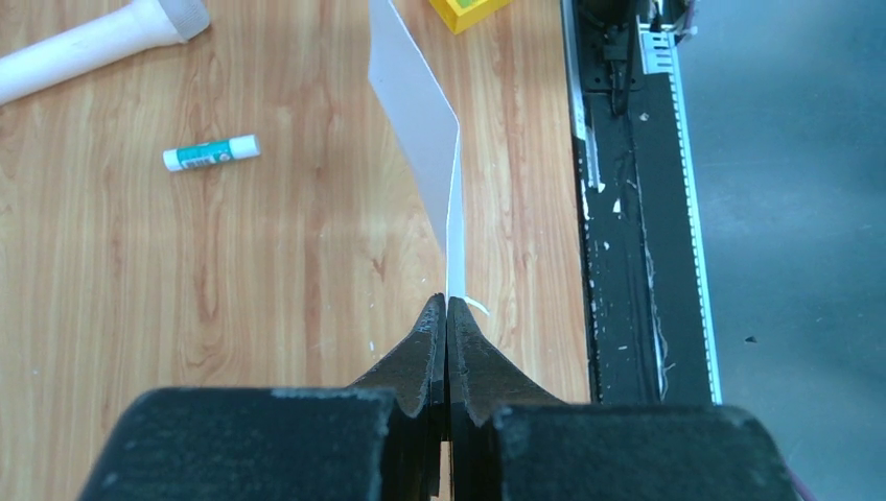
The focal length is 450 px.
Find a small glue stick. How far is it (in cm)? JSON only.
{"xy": [210, 153], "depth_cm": 41.2}
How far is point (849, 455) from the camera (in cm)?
46.8
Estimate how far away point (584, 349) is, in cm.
45.0
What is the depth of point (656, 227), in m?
0.474
